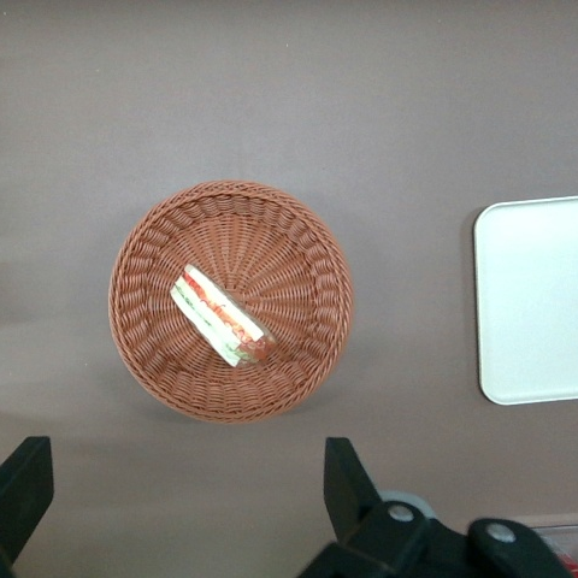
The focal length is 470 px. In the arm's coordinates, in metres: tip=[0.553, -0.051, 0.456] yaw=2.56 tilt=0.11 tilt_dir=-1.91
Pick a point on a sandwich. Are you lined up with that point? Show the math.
Sandwich: pixel (224, 316)
Spot straight below the gripper: (222, 321)
Error right in the image ≈ 0.003 m
Error up in the image ≈ 0.007 m
Image right, in the arm's axes = (cos(yaw), sin(yaw)) = (cos(2.56), sin(2.56)) = (-0.836, 0.549)
Image up, in the arm's axes = (-sin(yaw), cos(yaw)) = (-0.549, -0.836)
Move = error right × image right + error up × image up = 0.003 × (-0.836, 0.549) + 0.007 × (-0.549, -0.836) = (-0.006, -0.004) m
New position = tip + move = (0.553, -0.051) + (-0.006, -0.004) = (0.547, -0.055) m
Length of the move = √((-0.006)² + (-0.004)²) = 0.007 m
Lined up (within 0.02 m)? 0.007 < 0.02, so yes
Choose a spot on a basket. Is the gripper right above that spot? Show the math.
Basket: pixel (152, 361)
Spot straight below the gripper: (222, 321)
Error right in the image ≈ -0.092 m
Error up in the image ≈ -0.058 m
Image right, in the arm's axes = (cos(yaw), sin(yaw)) = (cos(2.56), sin(2.56)) = (-0.836, 0.549)
Image up, in the arm's axes = (-sin(yaw), cos(yaw)) = (-0.549, -0.836)
Move = error right × image right + error up × image up = -0.092 × (-0.836, 0.549) + (-0.058) × (-0.549, -0.836) = (0.109, -0.002) m
New position = tip + move = (0.553, -0.051) + (0.109, -0.002) = (0.662, -0.053) m
Length of the move = √(0.109² + (-0.002)²) = 0.109 m
Lined up (within 0.02 m)? 0.109 ≥ 0.02, so no
